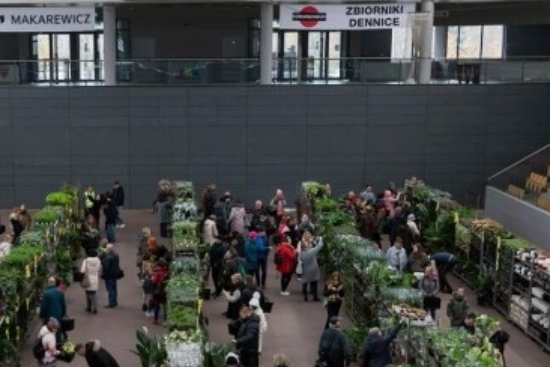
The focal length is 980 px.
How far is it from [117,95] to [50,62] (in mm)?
2231

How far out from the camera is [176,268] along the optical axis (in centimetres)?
1614

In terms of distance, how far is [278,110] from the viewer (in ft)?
96.9

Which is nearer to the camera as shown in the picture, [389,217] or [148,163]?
[389,217]

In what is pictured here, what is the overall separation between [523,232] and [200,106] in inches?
384

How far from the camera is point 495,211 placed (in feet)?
96.0

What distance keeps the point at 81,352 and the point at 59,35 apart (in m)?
18.5

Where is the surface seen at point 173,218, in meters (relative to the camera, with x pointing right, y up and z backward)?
(-2.25, -0.78, -21.70)

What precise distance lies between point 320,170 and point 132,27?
26.2 feet

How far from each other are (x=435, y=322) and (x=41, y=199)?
700 inches

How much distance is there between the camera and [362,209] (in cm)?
2389

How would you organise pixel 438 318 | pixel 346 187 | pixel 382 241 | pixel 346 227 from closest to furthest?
pixel 438 318 → pixel 346 227 → pixel 382 241 → pixel 346 187

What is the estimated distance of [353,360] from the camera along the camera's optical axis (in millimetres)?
15081

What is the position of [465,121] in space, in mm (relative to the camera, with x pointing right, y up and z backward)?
(5546, 1797, -30063)

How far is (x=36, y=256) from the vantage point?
1683 cm

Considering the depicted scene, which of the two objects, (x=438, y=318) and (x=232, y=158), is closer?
(x=438, y=318)

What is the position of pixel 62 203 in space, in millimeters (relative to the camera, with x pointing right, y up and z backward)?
(-4887, -450, -22252)

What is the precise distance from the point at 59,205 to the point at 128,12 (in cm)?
1110

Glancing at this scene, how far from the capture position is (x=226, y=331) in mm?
17061

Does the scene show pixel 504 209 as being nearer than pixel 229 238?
No

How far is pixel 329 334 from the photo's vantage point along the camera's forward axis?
13.4m

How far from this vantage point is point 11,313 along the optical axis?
1438 centimetres

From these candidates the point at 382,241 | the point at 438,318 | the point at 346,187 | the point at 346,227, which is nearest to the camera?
the point at 438,318
